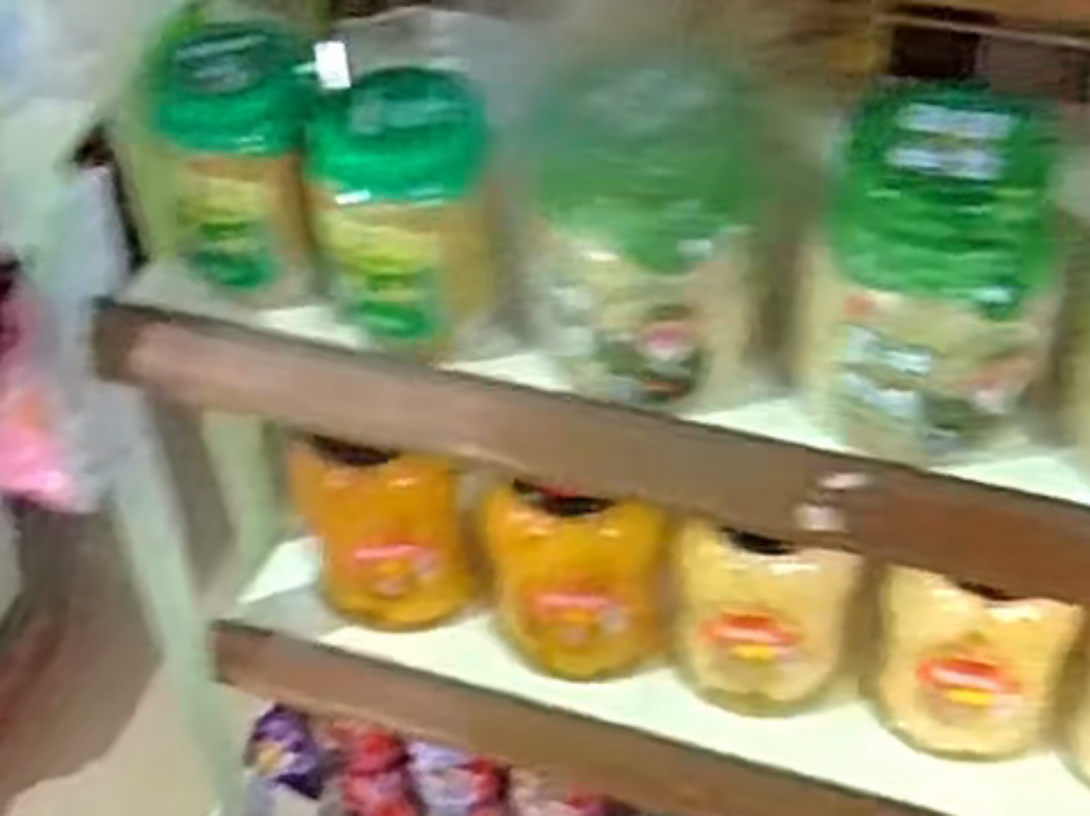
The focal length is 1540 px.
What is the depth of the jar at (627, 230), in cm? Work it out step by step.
Edge pixels: (647, 51), (638, 408)
True size ≈ 15.4 cm
Size in pixels = √((647 - 638)² + (408 - 51)²) = 357 px
Distance = focal length · true size / size in pixels = 1540 · 15.4 / 357 = 66.4 cm
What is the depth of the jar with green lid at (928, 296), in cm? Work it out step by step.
Edge pixels: (928, 83), (928, 464)
True size ≈ 15.5 cm
Size in pixels = 464 - 83 = 381 px
Distance = focal length · true size / size in pixels = 1540 · 15.5 / 381 = 62.7 cm
